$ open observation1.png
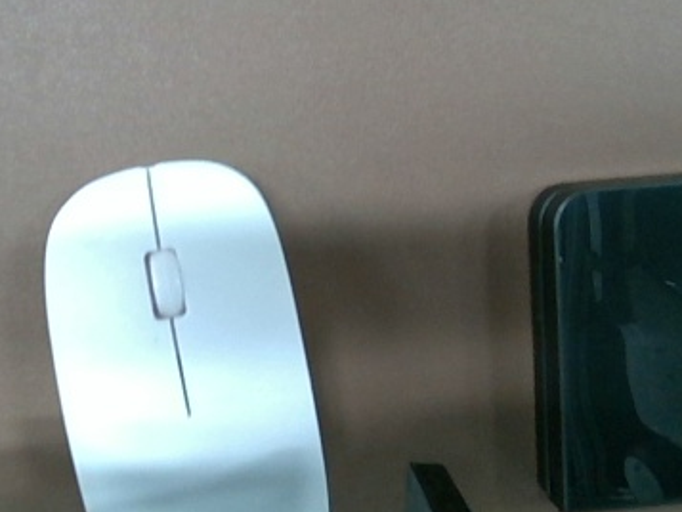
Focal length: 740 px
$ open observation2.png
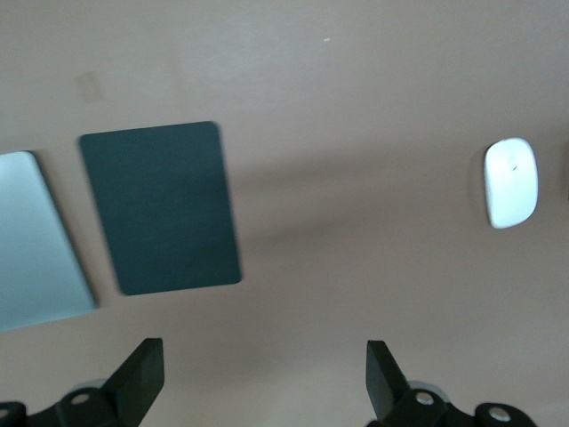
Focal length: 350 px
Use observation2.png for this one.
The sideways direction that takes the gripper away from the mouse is left.
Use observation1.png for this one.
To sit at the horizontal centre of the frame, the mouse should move right.
